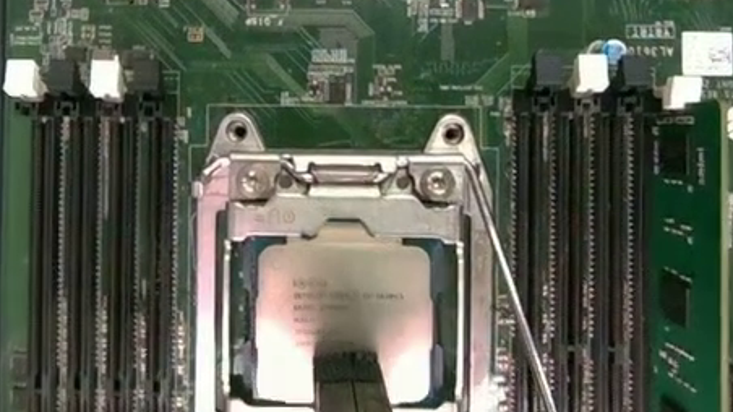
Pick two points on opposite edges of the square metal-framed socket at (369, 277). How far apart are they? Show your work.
Actual size ~ 7.6 cm
Endpoints: (197, 277), (493, 277)
Size in pixels = 493 - 197 = 296 px
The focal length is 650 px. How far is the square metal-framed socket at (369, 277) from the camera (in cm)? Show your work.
Depth = focal length * actual size / size in pixels = 650 * 7.6 / 296 = 16.7 cm
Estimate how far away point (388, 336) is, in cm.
15.7
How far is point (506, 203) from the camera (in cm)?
16.4
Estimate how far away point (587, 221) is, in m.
0.162
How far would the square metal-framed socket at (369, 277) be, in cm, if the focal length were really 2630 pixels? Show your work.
Depth = focal length * actual size / size in pixels = 2630 * 7.6 / 296 = 67.5 cm
